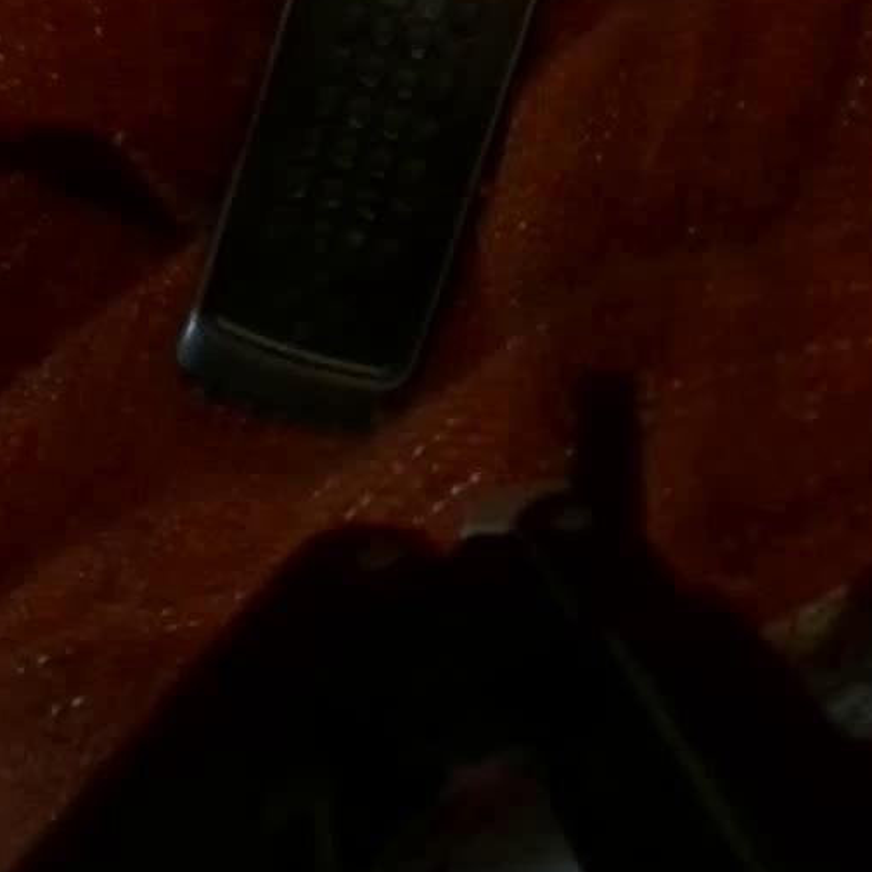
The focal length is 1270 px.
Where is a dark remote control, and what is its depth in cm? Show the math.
Position in the image: (384, 70)
Edges: (280, 22), (508, 94)
Size in the image = √((508 - 280)² + (94 - 22)²) = 239 px
Real size ≈ 5.0 cm
Distance from the camera = focal length × real size / size in the image = 1270 × 5.0 / 239 = 26.6 cm
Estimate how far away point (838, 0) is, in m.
0.226
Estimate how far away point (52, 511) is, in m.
0.282
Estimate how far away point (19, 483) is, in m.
0.282
